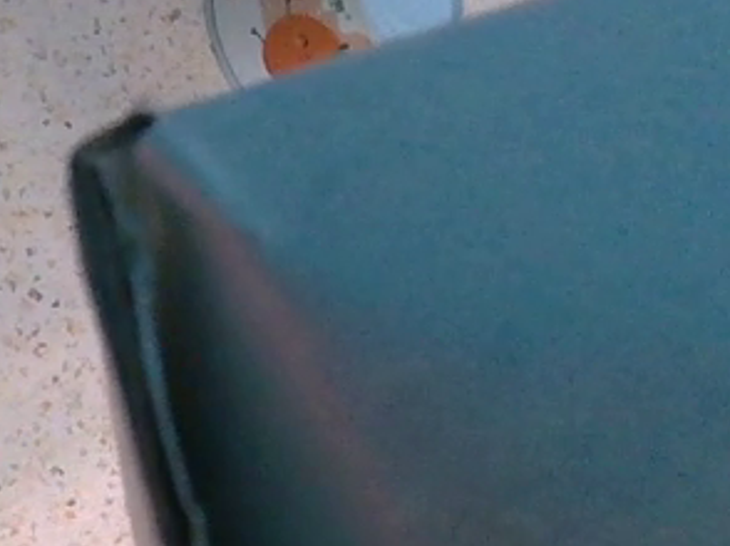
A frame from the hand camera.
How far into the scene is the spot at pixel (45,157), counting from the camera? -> 282 millimeters
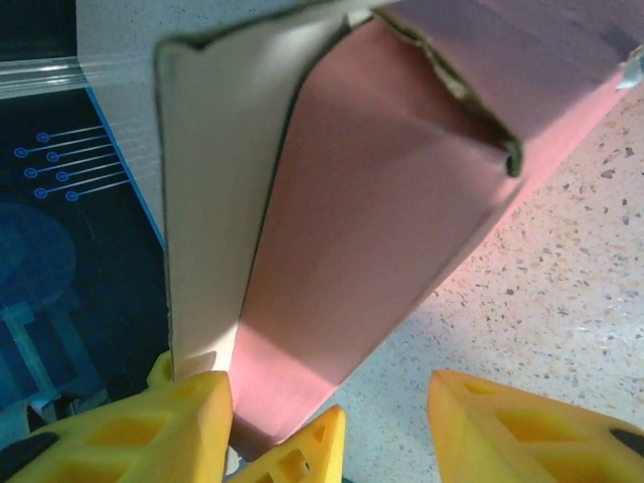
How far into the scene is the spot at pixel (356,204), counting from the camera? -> 63 millimeters
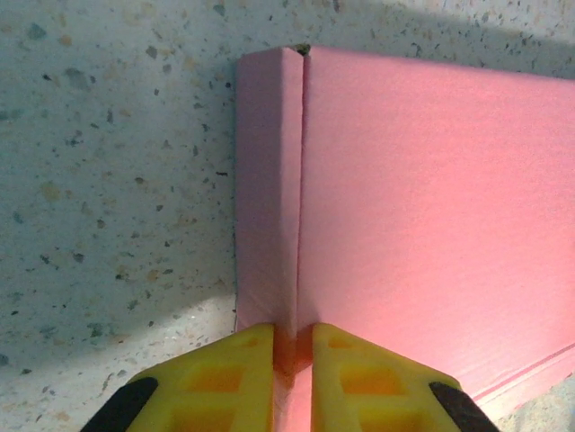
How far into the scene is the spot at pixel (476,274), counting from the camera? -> 128 millimeters
